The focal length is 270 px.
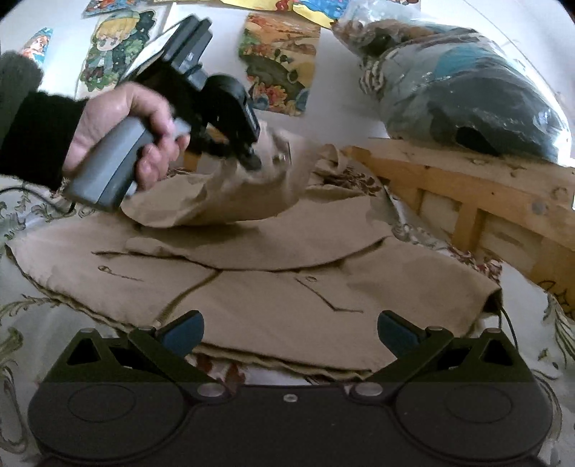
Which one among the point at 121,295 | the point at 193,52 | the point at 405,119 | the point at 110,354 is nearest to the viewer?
the point at 110,354

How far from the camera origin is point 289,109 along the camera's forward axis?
803 mm

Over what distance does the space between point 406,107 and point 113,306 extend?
64.7 cm

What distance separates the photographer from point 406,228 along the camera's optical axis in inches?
19.24

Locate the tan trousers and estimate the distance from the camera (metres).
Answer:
(280, 305), 0.274 metres

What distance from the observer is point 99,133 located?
0.129 m

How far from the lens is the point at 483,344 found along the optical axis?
6.6 cm

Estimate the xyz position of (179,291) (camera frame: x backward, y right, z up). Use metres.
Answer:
(-0.254, -0.113, -0.044)

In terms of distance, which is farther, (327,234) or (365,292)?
(327,234)

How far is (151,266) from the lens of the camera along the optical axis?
0.312 metres

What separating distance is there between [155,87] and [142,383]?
0.213m

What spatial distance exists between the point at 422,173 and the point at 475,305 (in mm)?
462

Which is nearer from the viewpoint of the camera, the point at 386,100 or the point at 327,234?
the point at 327,234

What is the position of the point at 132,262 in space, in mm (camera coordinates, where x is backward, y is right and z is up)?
(-308, -208, -18)

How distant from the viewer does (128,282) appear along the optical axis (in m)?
0.261

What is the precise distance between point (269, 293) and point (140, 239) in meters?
0.214

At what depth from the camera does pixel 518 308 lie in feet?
0.606

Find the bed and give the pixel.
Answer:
(22,313)

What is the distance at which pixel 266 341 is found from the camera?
0.199 m
